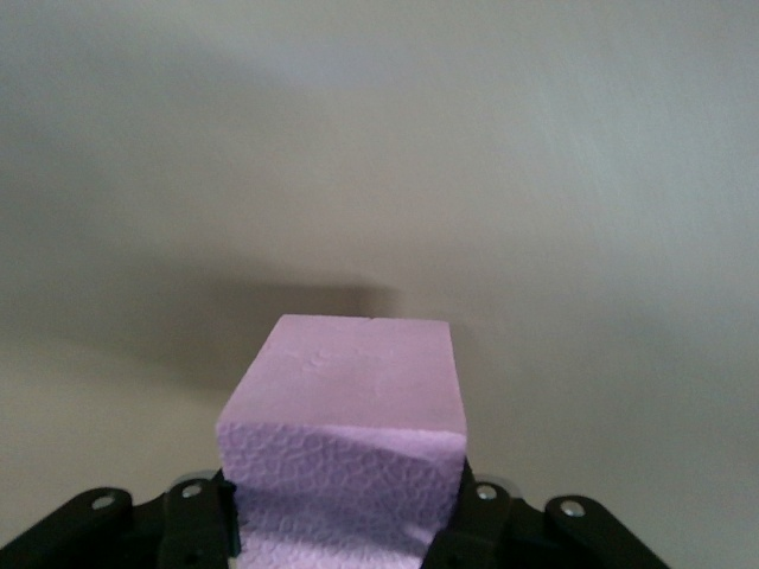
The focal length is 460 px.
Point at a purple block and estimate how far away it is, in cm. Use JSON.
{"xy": [340, 429], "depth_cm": 10.4}
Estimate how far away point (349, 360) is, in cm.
13.1
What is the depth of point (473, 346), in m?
0.205
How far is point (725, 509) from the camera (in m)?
0.245
